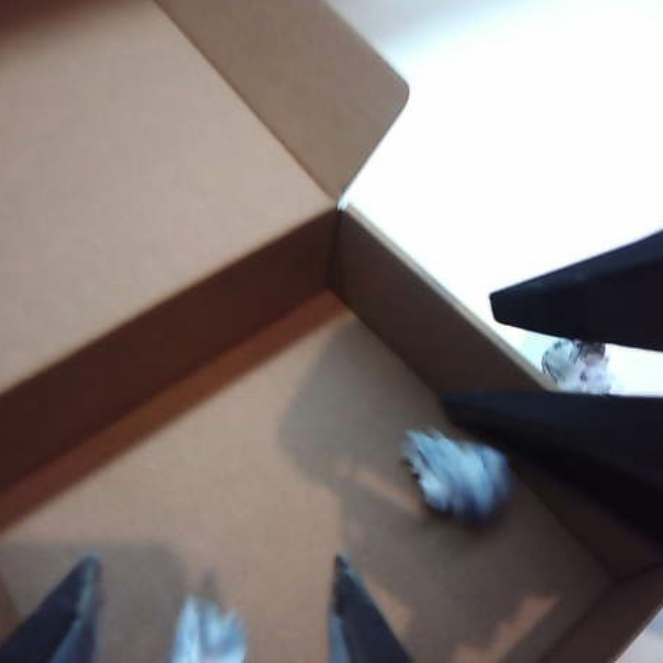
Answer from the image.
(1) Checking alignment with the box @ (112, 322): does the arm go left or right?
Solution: Left.
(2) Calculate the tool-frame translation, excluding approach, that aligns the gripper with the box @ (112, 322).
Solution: Left: 5.6 cm and down: 4.1 cm.
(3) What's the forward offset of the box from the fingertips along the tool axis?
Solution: 15.1 cm.
